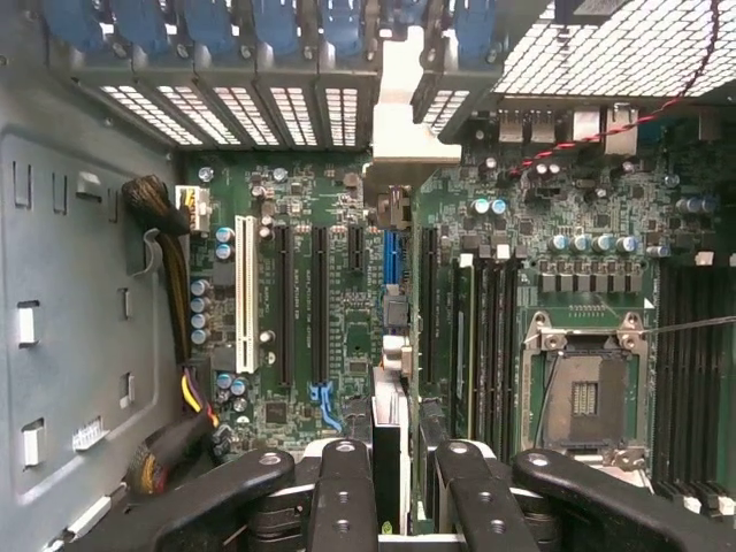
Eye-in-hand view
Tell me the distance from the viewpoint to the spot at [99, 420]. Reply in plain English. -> The distance between the camera and the spot at [99, 420] comes out to 18.1 centimeters.
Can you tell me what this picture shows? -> A black robotic gripper holds a thin expansion card over a green circuit board inside an open metal computer case.
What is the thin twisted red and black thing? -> It's a pair of twisted electrical wires.
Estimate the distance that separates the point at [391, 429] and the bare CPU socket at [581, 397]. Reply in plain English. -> The real-world distance between the point at [391, 429] and the bare CPU socket at [581, 397] is approximately 18.2 centimeters.
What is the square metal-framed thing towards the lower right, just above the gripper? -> A CPU socket
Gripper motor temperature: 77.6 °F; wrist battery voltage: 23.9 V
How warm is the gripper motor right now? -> 77.6 °F
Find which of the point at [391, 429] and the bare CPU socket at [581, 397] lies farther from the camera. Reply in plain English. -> Of the point at [391, 429] and the bare CPU socket at [581, 397], the more distant from the viewpoint is the bare CPU socket.
